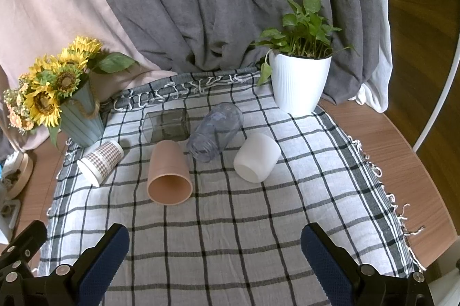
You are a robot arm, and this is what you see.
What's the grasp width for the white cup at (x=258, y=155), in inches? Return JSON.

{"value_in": 2.5}

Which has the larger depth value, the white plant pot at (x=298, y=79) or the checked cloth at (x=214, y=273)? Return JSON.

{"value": "white plant pot"}

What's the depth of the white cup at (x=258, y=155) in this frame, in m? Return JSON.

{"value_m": 0.337}

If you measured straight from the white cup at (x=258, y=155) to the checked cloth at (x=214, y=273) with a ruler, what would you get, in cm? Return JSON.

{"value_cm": 19.6}

